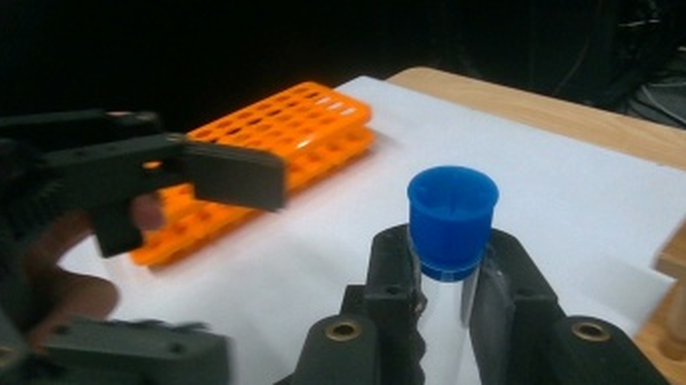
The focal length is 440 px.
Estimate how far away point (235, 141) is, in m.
0.400
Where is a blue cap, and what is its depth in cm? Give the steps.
Location: (454, 195)
Opposite edges: (453, 167), (453, 279)
Apparent size = 279 - 167 = 112 px
Actual size ≈ 1.8 cm
Depth = focal length · actual size / apparent size = 440 · 1.8 / 112 = 7.1 cm
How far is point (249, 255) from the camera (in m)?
0.348
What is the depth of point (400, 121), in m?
0.480
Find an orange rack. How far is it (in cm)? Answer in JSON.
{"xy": [305, 125], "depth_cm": 40.2}
